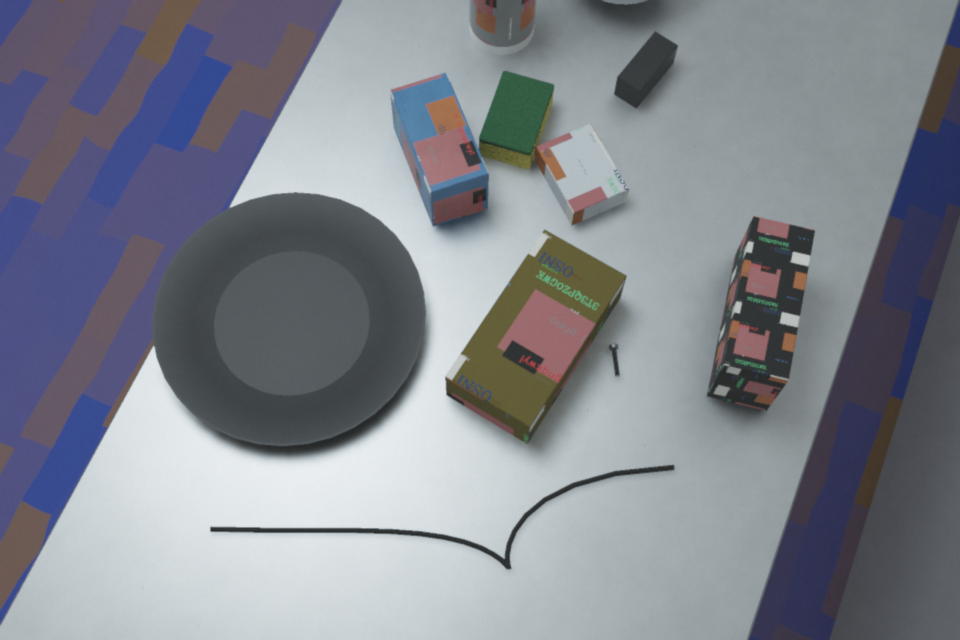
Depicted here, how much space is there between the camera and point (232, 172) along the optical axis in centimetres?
207.5

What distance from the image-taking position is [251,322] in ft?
4.073

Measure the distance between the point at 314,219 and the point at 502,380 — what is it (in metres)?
0.265

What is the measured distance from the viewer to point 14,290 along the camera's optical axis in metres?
1.995

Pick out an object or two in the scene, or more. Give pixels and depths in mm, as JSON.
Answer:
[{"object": "plate", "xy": [288, 319], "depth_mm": 1243}]

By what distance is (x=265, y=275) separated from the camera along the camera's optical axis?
49.61 inches

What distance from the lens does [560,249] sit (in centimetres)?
121.5

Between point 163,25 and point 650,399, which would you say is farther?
point 163,25

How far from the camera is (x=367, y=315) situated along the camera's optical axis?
1.245 metres

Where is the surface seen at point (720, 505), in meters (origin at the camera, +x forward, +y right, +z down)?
(1.183, 0.224, 0.173)

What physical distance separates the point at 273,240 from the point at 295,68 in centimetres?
95.1

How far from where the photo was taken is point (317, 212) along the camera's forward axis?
50.03 inches

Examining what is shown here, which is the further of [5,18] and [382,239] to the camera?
[5,18]

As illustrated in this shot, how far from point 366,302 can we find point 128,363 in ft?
2.711

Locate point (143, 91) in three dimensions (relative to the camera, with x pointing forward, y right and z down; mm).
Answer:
(2130, -565, -384)

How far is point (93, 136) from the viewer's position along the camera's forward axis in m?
2.098

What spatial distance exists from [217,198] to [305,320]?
876 millimetres

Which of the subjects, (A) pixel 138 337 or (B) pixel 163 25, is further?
(B) pixel 163 25
